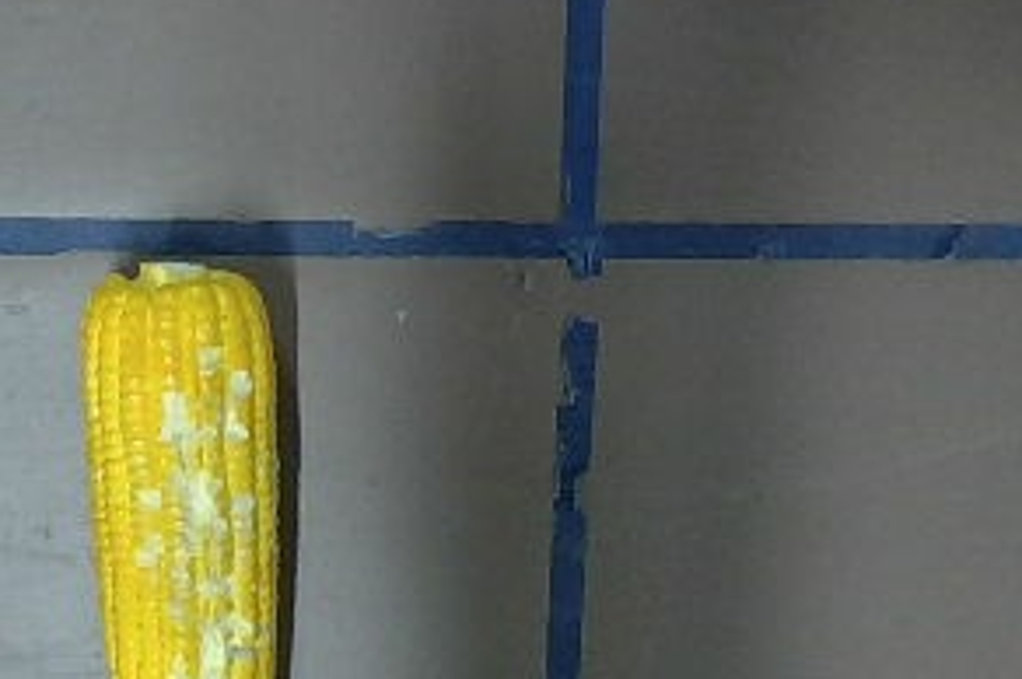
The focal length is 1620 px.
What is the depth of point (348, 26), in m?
0.432
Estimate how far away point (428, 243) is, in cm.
44.6
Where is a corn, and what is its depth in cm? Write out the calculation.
Position in the image: (176, 341)
Opposite edges: (104, 588), (279, 579)
Span in the image = √((279 - 104)² + (588 - 579)²) = 175 px
Physical span ≈ 4.6 cm
Depth = focal length · physical span / span in the image = 1620 · 4.6 / 175 = 42.6 cm
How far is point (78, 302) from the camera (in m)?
0.450
